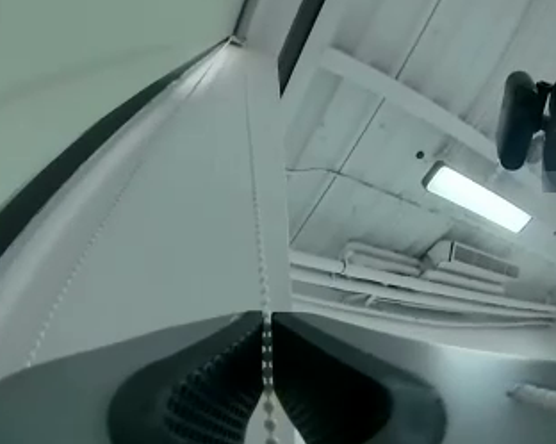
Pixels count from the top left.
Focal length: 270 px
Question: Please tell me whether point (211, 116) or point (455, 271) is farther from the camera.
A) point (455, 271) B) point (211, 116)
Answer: A

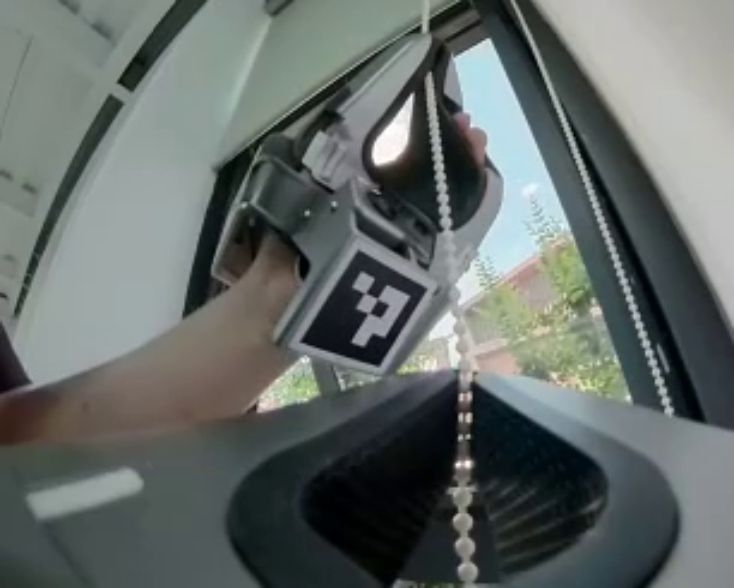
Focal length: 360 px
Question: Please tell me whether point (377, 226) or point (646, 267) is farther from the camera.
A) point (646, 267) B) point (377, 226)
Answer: A

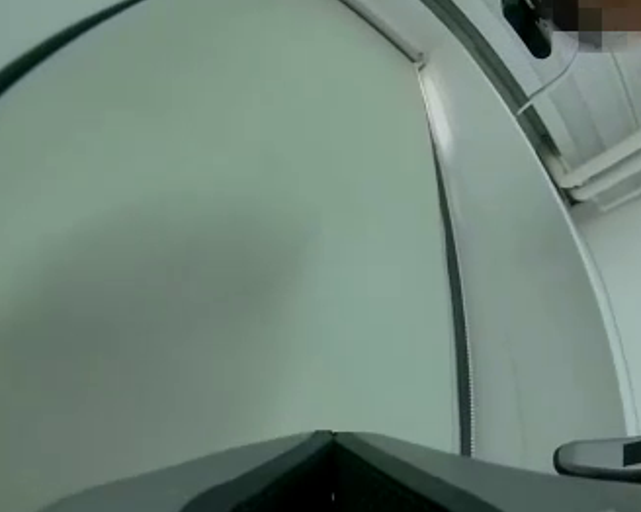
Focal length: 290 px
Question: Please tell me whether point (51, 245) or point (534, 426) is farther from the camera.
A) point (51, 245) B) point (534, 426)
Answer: B

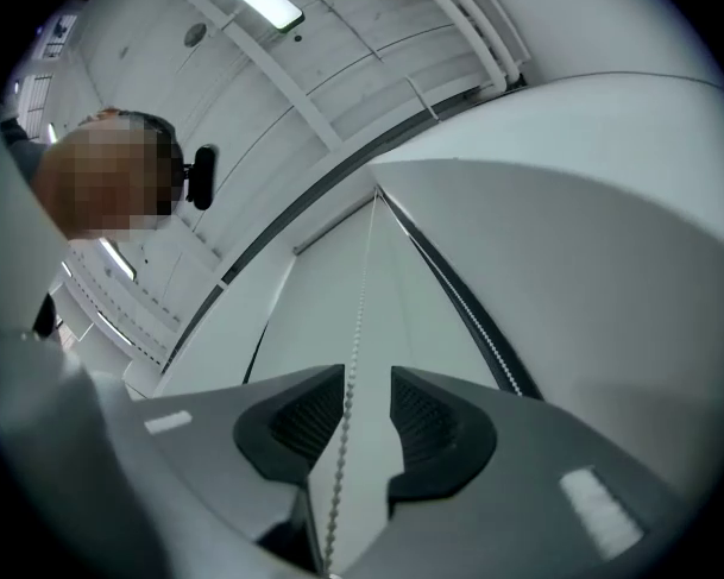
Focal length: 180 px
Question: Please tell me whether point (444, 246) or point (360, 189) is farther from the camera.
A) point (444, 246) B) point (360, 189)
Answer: B

